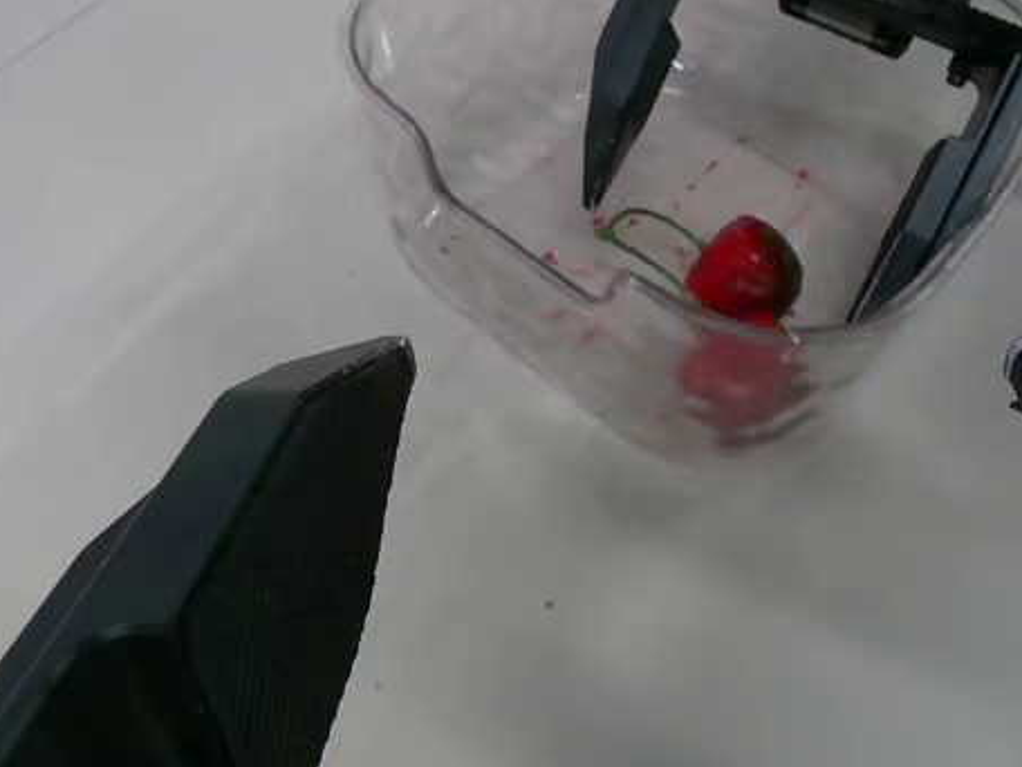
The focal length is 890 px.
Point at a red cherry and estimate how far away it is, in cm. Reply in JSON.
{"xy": [747, 272], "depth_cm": 23.0}
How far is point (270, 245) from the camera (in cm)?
25.9
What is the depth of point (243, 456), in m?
0.066
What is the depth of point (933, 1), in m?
0.202
